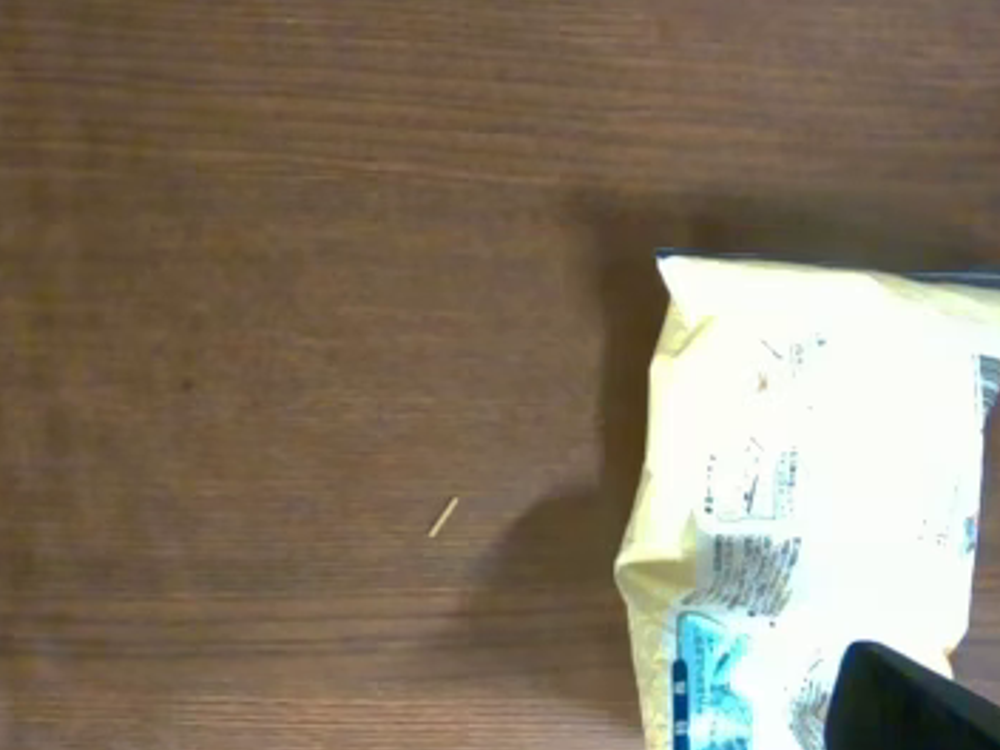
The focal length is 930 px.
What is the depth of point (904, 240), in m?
0.324
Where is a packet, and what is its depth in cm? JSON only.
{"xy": [828, 370], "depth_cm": 29.3}
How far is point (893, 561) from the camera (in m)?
0.290
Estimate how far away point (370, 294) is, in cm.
31.8
